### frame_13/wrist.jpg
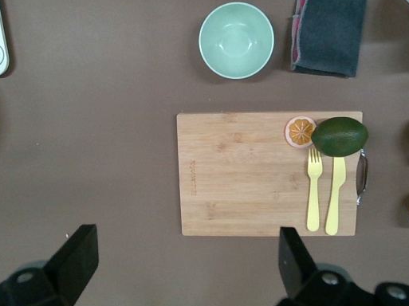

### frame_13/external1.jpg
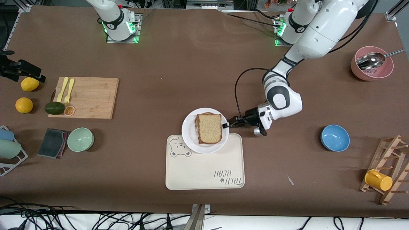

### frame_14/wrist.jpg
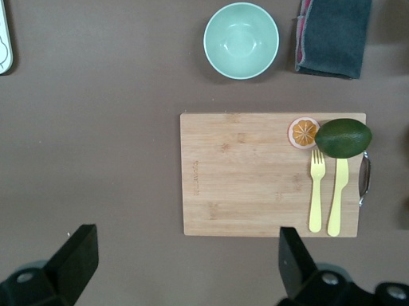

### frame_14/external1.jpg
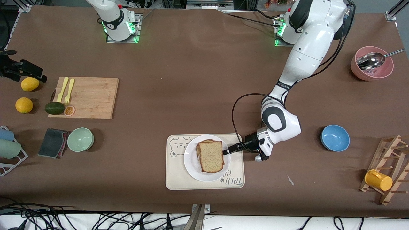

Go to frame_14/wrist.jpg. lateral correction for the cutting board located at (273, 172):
right
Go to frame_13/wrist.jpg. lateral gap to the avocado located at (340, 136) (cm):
right: 21.8
